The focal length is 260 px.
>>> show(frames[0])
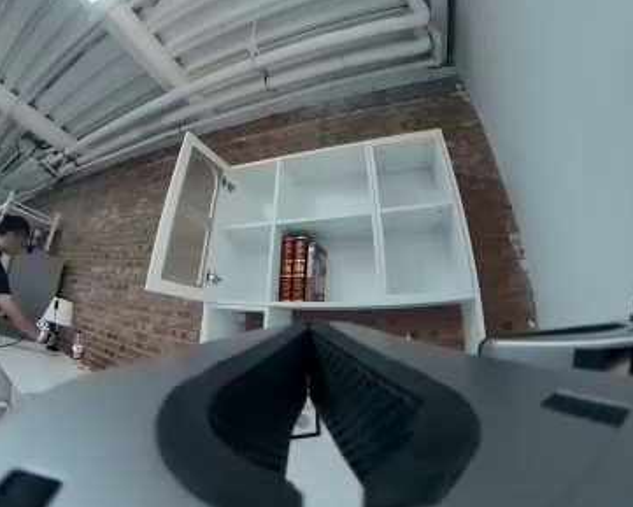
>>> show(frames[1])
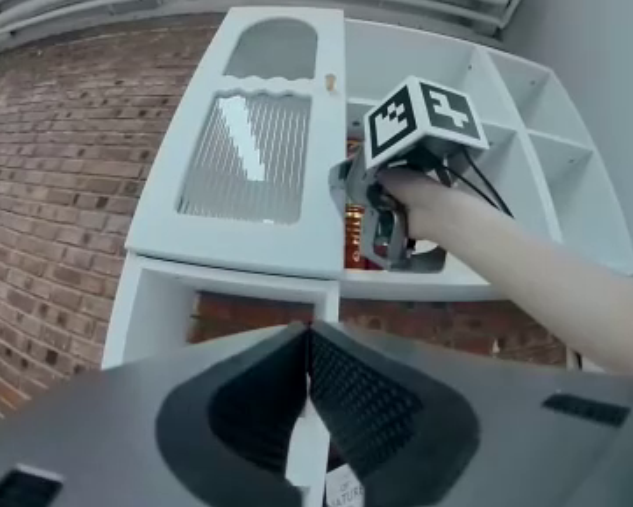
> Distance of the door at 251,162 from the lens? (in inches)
approx. 14.6 inches
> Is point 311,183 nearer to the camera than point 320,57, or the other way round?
point 311,183
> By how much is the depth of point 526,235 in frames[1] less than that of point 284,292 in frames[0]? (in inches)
33.9 inches
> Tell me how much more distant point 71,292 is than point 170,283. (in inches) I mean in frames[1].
approx. 6.7 inches
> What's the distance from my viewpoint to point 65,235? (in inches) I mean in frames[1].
approx. 24.6 inches
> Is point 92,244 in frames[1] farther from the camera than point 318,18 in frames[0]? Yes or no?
no
